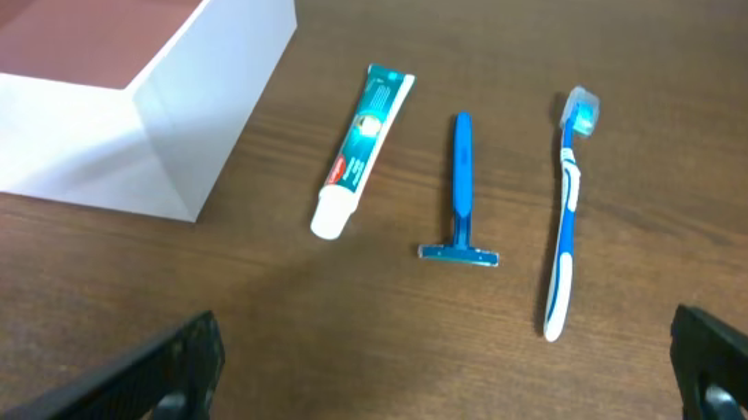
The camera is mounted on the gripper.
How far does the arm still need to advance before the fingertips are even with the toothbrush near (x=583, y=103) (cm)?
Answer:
24.7
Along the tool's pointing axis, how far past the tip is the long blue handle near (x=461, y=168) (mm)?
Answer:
174
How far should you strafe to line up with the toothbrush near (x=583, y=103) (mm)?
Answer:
107 to the right
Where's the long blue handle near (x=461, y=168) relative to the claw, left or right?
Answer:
right
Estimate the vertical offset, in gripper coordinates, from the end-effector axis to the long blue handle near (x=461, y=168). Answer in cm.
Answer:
3.9 down
